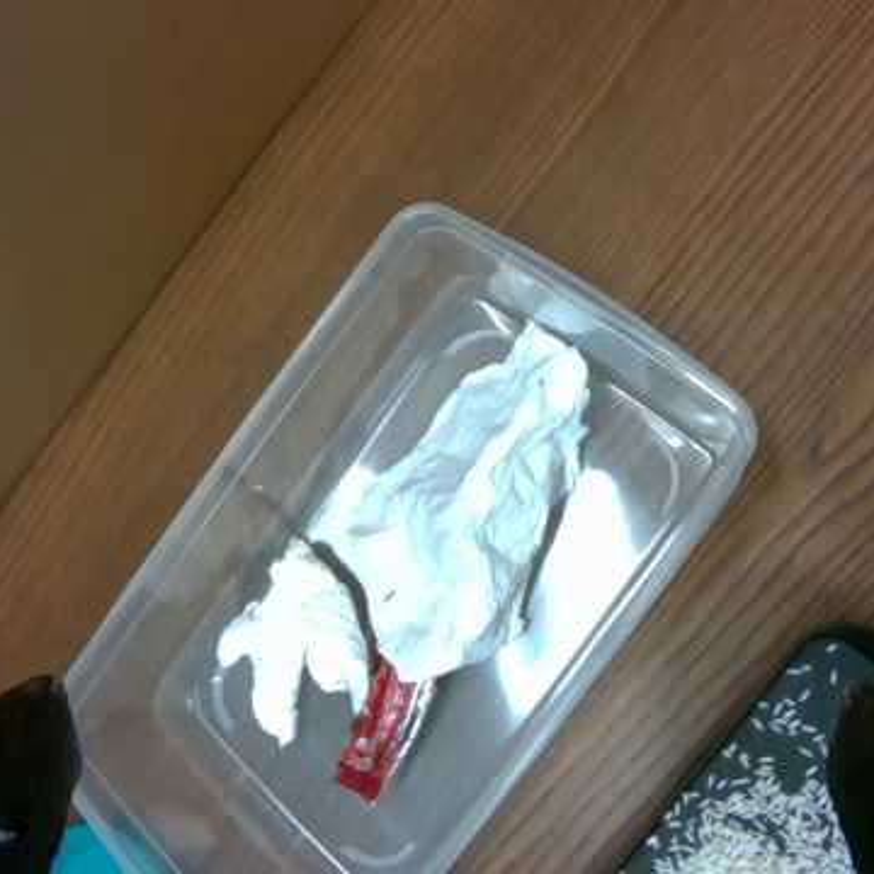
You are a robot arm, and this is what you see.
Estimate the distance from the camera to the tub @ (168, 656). 44.6 cm
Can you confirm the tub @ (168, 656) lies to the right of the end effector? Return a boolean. false
